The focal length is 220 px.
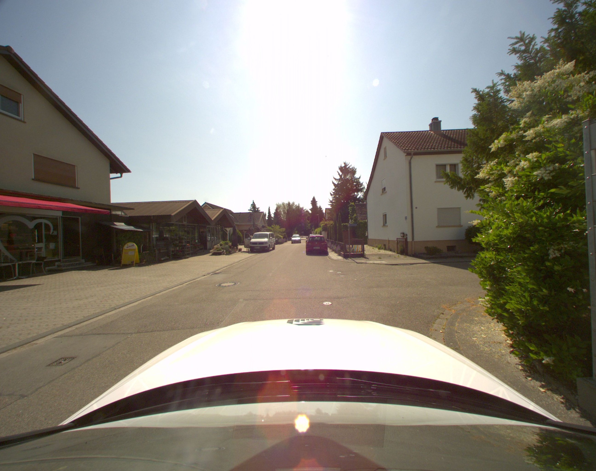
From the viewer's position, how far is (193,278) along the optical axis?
29.1ft

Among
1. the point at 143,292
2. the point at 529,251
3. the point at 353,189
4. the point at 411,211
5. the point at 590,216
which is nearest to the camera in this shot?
the point at 590,216

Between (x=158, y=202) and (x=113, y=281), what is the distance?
12005 mm

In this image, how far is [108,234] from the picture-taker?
1432cm

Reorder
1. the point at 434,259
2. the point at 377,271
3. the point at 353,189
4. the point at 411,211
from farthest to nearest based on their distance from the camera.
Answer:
the point at 353,189 > the point at 411,211 > the point at 434,259 > the point at 377,271

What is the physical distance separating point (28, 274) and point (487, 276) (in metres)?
16.9

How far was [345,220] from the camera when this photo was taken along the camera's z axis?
5327 cm

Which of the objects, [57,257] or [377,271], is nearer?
[377,271]

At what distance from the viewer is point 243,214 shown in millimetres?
47999

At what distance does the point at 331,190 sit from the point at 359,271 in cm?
5114

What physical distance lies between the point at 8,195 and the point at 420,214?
20390mm

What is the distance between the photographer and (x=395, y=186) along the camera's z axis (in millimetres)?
15851

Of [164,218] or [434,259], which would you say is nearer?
[434,259]

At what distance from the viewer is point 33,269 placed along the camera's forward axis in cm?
983

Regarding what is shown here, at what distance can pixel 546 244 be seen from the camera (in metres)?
2.20

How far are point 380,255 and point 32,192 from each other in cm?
1869

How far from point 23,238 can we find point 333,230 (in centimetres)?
2050

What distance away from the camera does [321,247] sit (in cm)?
1726

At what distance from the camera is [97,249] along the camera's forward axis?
13.6 metres

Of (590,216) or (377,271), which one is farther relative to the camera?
(377,271)

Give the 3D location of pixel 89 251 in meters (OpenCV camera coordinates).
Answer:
(-12.62, 1.01, 13.20)

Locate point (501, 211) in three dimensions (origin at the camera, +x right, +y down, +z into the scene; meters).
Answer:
(2.28, -0.25, 2.54)

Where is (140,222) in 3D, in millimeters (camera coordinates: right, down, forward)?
(-11431, -840, 15764)
